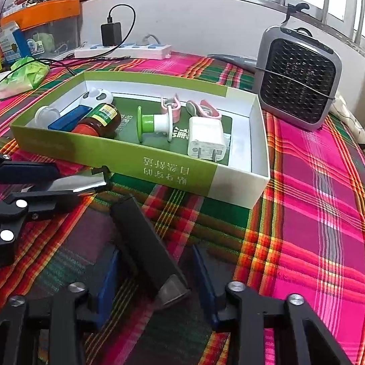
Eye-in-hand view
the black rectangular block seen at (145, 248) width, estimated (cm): 2
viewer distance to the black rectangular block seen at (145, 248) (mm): 106
